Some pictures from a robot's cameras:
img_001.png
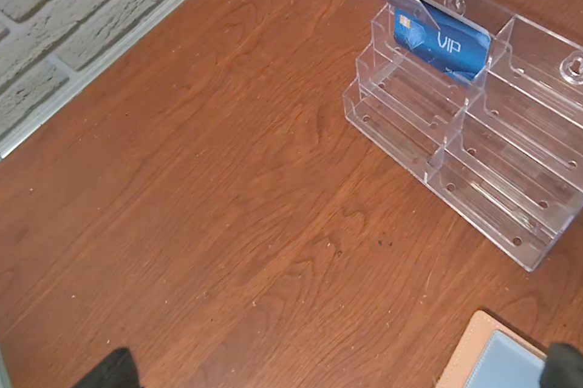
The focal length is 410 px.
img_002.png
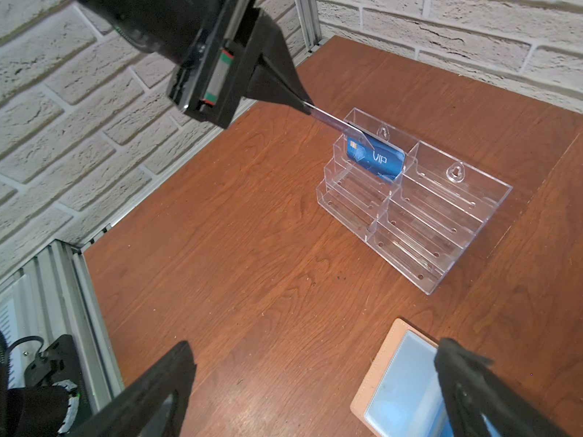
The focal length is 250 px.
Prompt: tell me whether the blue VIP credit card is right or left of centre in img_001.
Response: right

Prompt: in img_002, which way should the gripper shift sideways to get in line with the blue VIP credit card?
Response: right

